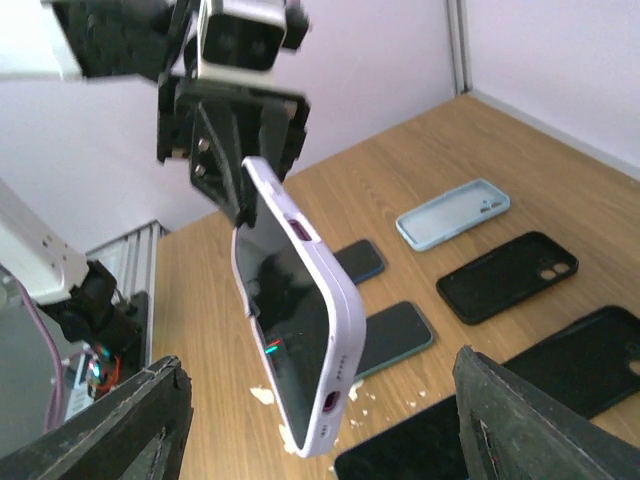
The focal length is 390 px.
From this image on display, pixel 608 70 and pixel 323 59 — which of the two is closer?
pixel 608 70

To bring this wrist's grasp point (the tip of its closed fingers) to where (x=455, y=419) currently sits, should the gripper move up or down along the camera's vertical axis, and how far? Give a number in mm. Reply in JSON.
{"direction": "down", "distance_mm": 135}

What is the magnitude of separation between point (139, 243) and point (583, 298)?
2.517 ft

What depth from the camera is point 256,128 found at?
250 mm

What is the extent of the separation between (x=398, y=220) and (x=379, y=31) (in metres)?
0.40

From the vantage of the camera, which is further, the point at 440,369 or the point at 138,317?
the point at 138,317

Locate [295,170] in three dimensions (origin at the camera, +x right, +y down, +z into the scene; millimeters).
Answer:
(-56, -153, 843)

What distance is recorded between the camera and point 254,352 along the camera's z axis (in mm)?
512

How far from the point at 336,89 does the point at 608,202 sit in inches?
20.05

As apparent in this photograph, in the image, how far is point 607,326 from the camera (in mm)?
384

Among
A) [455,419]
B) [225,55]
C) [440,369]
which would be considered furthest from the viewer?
[440,369]

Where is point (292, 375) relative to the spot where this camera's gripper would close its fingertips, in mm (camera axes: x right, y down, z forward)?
(-12, 18, 54)

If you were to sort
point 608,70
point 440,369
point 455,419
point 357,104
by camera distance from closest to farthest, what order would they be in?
1. point 455,419
2. point 440,369
3. point 608,70
4. point 357,104

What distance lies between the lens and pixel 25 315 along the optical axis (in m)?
0.75

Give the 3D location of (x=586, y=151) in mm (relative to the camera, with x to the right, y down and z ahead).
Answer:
(392, -133, 573)

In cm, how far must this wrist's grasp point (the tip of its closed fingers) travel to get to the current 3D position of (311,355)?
3.5

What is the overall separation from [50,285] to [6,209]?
0.339ft

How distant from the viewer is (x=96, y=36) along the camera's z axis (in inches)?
10.87

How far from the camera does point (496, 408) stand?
7.7 centimetres

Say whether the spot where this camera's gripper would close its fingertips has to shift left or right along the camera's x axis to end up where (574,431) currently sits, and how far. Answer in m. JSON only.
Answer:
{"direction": "right", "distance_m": 0.037}

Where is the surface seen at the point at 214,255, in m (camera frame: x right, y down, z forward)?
(-0.189, 0.025, 0.691)

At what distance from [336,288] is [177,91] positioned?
17.9cm

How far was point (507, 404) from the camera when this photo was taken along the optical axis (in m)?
0.07

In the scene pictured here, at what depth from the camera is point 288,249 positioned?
154mm

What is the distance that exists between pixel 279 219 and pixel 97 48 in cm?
23.3

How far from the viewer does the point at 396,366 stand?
0.43 metres
